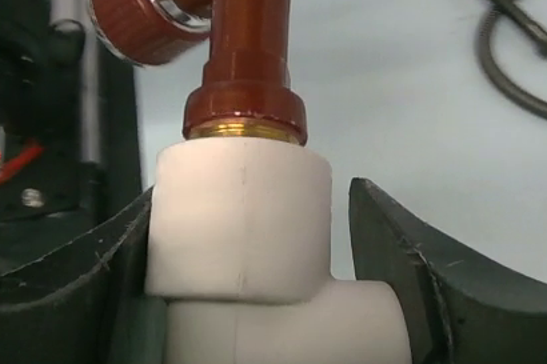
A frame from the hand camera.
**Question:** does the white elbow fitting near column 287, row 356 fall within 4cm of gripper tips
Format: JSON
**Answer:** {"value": false}

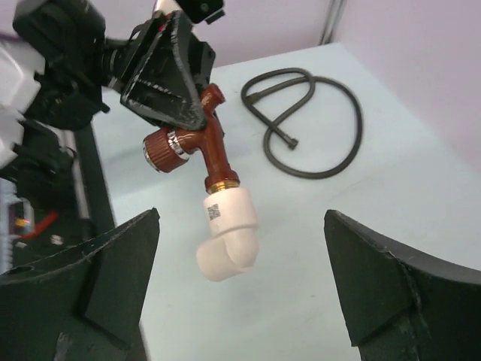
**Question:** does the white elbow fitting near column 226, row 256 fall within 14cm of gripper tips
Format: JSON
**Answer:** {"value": true}

